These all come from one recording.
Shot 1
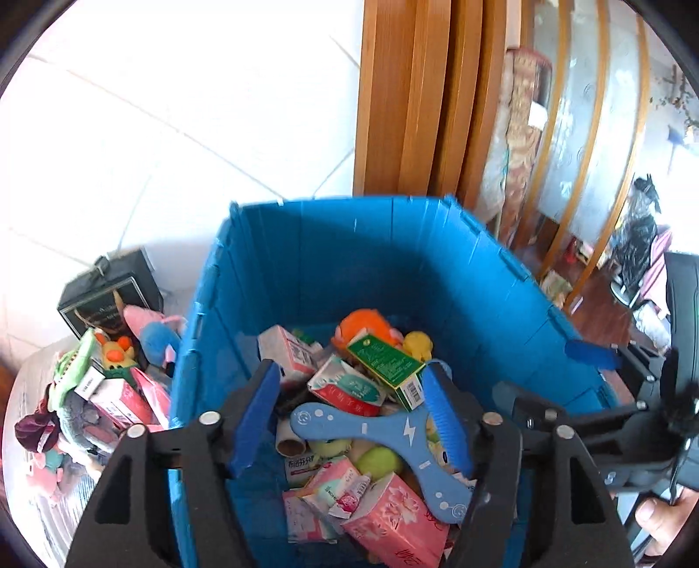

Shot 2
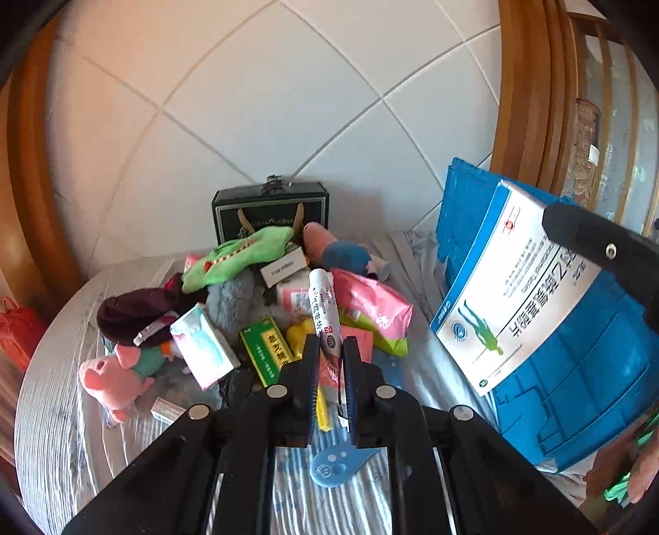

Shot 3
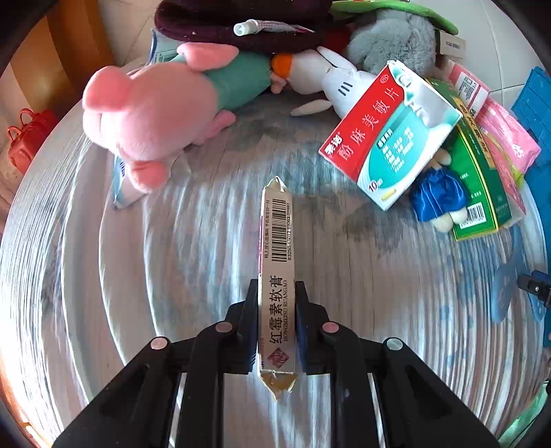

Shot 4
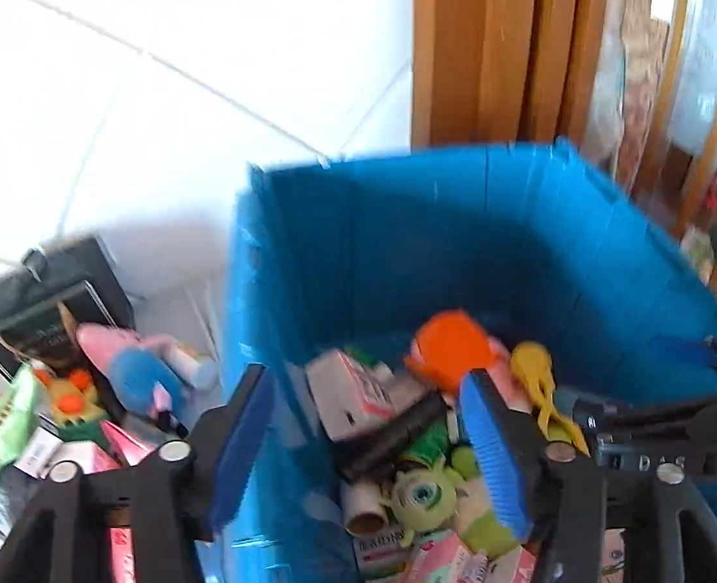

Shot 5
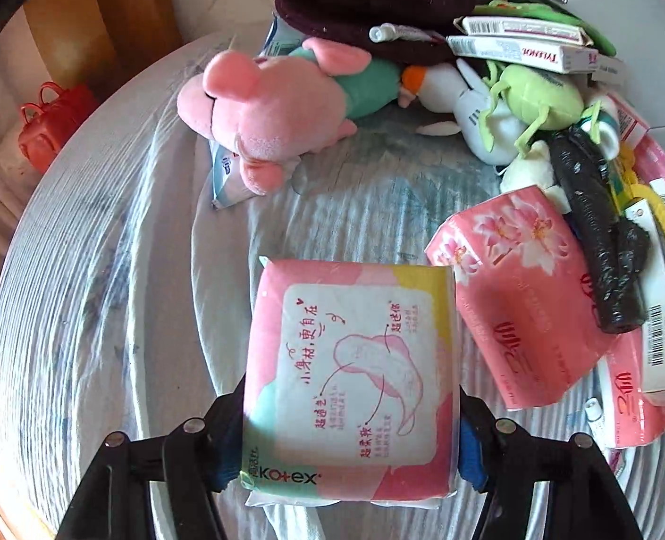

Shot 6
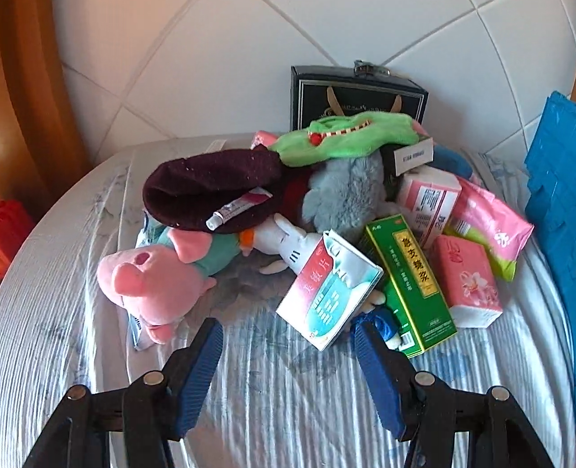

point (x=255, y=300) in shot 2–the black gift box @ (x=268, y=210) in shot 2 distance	27.0 cm.
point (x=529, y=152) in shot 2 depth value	60.8 cm.
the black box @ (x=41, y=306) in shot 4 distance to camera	46.0 cm.
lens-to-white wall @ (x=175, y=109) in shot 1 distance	39.4 cm.
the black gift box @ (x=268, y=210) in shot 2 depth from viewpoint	55.7 cm.
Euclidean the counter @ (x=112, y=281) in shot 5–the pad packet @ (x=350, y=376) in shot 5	20.4 cm.
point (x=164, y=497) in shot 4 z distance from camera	6.3 cm.
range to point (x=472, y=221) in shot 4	50.8 cm.
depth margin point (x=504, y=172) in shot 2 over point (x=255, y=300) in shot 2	29.7 cm.
